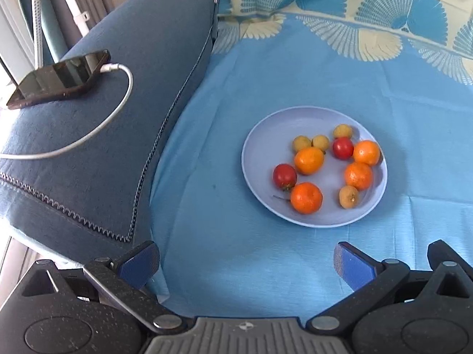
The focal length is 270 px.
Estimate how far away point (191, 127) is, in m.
0.418
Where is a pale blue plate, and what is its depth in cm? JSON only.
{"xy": [266, 148], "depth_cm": 37.4}
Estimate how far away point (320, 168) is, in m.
0.360
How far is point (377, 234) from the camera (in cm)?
30.9
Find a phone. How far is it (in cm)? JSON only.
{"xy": [68, 79], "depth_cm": 25.2}
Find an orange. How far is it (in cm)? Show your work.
Location: (306, 197)
Opposite edges: (306, 182), (306, 214)
Size in the image = 214 - 182 = 32 px
Physical size ≈ 3.8 cm
Distance = focal length · physical size / size in the image = 270 · 3.8 / 32 = 32.1 cm
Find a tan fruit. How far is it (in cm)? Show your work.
Location: (349, 196)
Opposite edges: (347, 185), (350, 208)
Size in the image = √((350 - 347)² + (208 - 185)²) = 23 px
Physical size ≈ 2.9 cm
Distance = focal length · physical size / size in the image = 270 · 2.9 / 23 = 34.0 cm
